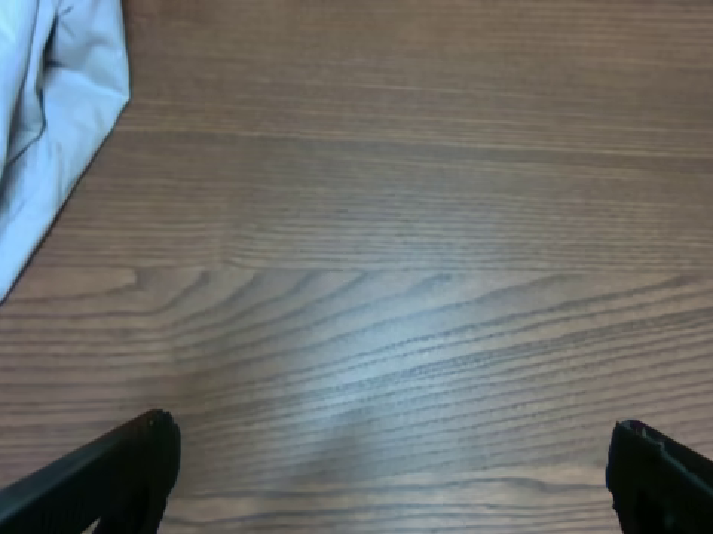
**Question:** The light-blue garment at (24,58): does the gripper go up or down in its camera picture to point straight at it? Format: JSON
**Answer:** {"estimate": "up"}

